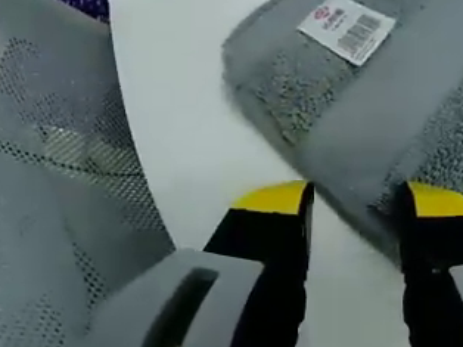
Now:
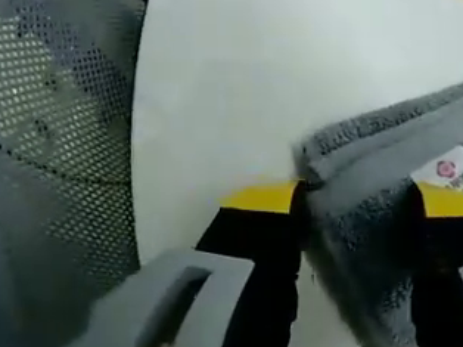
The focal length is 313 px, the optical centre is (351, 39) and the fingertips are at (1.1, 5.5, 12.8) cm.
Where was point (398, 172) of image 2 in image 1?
[285, 28]
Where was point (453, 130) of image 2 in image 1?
out of view
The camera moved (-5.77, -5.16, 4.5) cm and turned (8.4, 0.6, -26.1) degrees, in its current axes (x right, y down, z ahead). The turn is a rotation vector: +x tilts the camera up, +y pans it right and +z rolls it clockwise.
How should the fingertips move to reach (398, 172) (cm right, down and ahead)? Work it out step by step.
Match in image 1: (285, 28)
Lens distortion: too large to triangulate
Estimated depth ~ 11.9 cm
Right of the camera ~ 1.9 cm
Down from the camera ~ 5.4 cm
From the fingertips = (right, down, depth) - fingertips = (1.9, 5.4, 11.9) - (1.1, 5.5, 12.8) = (0.8, -0.1, -0.9) cm
Between the fingers? yes
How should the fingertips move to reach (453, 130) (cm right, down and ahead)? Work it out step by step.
Match in image 1: out of view, so can't triangulate
Estimated depth ~ 14.1 cm
Right of the camera ~ 4.9 cm
Down from the camera ~ 4.4 cm
From the fingertips = (right, down, depth) - fingertips = (4.9, 4.4, 14.1) - (1.1, 5.5, 12.8) = (3.8, -1.1, 1.3) cm
Between the fingers? maybe
